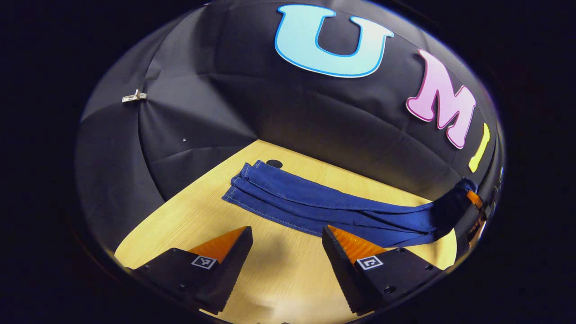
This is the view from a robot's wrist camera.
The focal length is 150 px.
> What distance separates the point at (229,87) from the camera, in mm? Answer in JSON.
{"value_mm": 405}
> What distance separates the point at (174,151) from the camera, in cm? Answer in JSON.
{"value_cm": 44.2}
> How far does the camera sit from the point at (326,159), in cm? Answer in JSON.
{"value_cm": 54.0}
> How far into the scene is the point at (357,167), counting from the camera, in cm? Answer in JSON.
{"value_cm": 50.8}
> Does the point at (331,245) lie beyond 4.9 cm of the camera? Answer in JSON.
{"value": true}
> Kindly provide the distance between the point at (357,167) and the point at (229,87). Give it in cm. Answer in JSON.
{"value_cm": 57.6}
